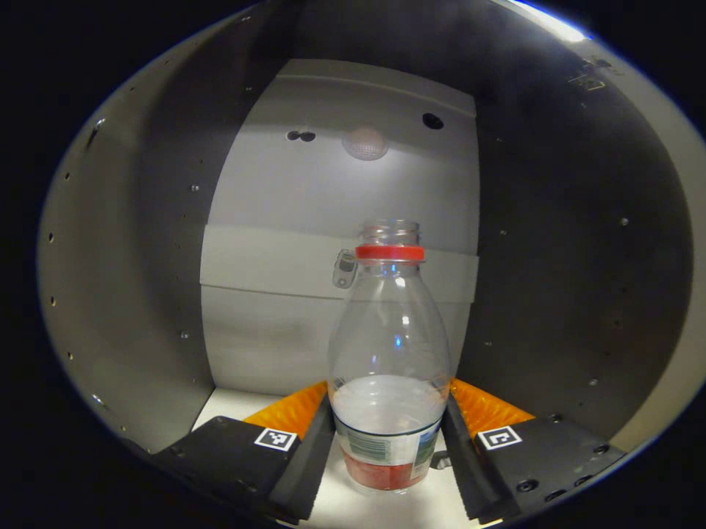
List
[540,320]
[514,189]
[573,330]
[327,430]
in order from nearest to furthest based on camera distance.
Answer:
[327,430]
[573,330]
[540,320]
[514,189]

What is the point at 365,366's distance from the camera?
0.290 ft

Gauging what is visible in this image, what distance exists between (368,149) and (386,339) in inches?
11.04

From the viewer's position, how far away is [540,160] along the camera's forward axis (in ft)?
0.591

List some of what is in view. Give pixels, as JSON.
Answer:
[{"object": "cabinet", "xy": [137, 308]}]

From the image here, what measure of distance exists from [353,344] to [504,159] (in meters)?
0.325

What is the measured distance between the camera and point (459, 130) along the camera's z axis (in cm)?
30.1

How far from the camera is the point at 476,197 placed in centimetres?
30.5

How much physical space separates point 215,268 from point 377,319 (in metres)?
0.233

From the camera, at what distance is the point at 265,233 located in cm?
25.5

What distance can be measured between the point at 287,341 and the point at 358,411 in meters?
0.196

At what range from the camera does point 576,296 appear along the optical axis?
13.7 centimetres

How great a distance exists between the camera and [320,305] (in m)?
0.265

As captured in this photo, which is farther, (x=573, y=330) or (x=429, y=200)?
(x=429, y=200)

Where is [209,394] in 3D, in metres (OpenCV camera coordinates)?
(-0.201, 0.192, 0.226)

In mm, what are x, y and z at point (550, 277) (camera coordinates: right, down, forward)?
(195, 14, 173)

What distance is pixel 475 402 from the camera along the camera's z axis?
8.9 centimetres

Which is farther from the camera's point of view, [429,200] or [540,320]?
[429,200]
